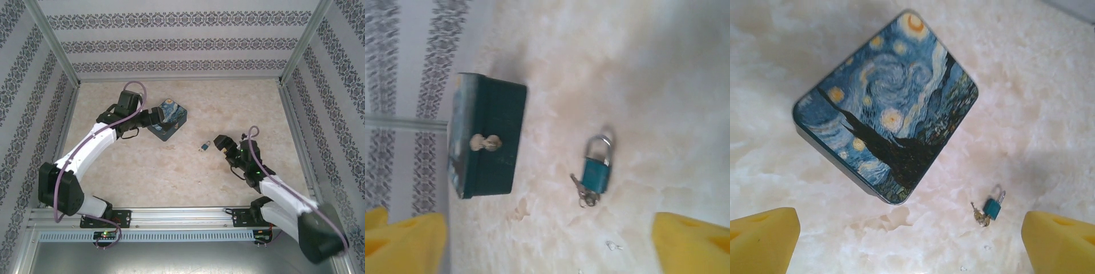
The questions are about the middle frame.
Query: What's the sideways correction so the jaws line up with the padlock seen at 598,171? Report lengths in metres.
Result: 0.043 metres to the right
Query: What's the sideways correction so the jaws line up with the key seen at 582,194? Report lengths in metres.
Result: 0.033 metres to the right
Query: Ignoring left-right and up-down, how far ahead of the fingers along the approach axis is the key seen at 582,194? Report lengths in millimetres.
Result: 102 millimetres
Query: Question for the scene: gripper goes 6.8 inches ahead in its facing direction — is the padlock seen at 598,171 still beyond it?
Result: no
